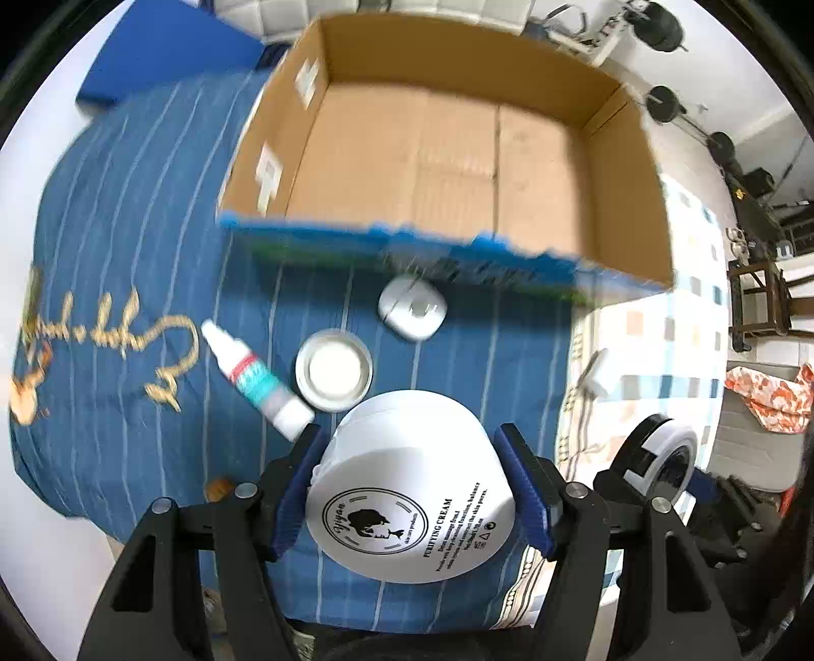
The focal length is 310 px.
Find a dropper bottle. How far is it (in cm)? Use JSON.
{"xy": [257, 379], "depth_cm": 26.4}
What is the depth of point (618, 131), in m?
0.217
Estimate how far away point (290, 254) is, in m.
0.250
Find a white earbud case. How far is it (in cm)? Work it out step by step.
Position in the image: (412, 308)
Edge pixels: (384, 287), (439, 327)
Span in pixels = sqrt((439 - 384)**2 + (327 - 287)**2) = 68 px
Real span ~ 6.1 cm
Depth = focal length * real span / span in pixels = 310 * 6.1 / 68 = 27.8 cm
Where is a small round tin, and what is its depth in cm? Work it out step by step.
Position in the image: (333, 369)
Edge pixels: (333, 328), (333, 412)
Span in pixels = 412 - 328 = 84 px
Real span ~ 7.6 cm
Depth = focal length * real span / span in pixels = 310 * 7.6 / 84 = 28.0 cm
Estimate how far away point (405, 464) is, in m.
0.077
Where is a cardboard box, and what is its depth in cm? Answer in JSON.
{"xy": [448, 153], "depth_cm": 28.9}
